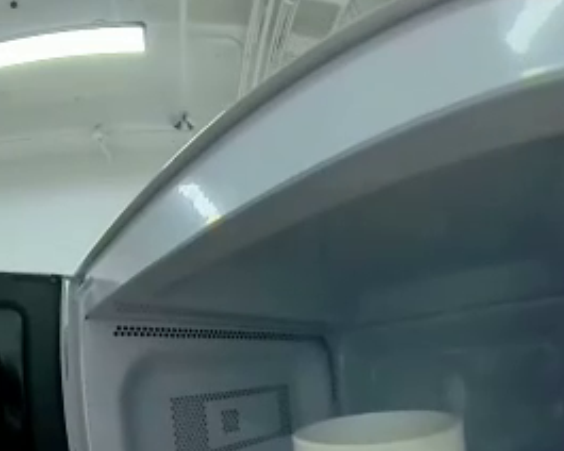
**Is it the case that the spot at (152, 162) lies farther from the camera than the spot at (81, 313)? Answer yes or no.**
yes

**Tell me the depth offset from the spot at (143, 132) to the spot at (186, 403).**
-2.69 m

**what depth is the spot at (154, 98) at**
2.68 m

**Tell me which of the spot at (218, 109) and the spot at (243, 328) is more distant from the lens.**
the spot at (218, 109)

